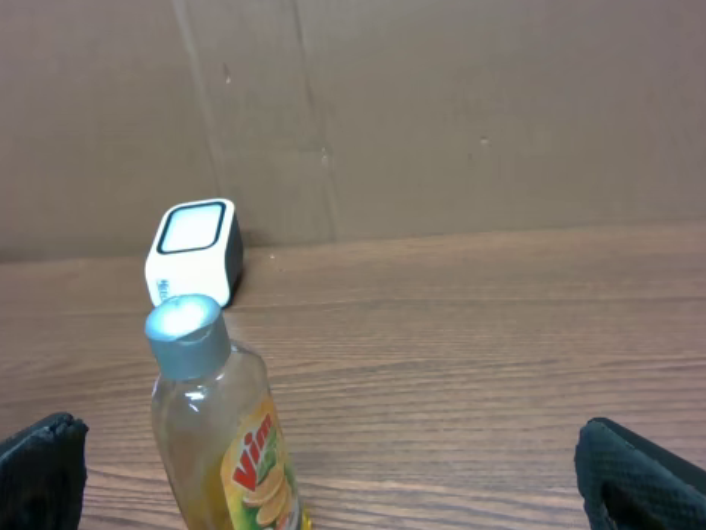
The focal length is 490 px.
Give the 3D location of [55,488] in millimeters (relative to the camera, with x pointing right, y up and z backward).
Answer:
(-52, -39, -84)

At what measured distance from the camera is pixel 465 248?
1.929 feet

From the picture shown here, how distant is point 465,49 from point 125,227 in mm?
527

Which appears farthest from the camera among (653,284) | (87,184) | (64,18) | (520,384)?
(87,184)

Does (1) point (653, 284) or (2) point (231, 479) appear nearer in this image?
(2) point (231, 479)

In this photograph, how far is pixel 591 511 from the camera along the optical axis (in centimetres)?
9.2

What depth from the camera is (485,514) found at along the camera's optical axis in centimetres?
28.0

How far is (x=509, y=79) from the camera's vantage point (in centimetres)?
53.3

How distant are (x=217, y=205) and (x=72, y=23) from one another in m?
0.29

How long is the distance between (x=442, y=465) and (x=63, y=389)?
1.145ft

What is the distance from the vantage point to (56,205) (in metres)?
0.73

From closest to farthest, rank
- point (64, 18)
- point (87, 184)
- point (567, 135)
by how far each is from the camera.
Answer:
point (567, 135) → point (64, 18) → point (87, 184)

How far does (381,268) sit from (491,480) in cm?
30.4

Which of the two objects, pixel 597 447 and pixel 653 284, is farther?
pixel 653 284

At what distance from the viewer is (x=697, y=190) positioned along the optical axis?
1.822 ft

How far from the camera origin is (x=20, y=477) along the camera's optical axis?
7.5 centimetres

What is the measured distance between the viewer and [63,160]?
68.8 centimetres

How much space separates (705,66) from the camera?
0.50 meters

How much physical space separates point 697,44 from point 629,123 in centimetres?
9.0

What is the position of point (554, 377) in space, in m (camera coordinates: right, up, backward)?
(0.150, -0.084, -0.370)

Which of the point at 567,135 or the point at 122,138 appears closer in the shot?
the point at 567,135

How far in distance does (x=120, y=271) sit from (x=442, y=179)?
45.6 centimetres

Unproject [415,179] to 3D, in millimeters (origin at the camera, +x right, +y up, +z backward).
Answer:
(76, 104, -605)
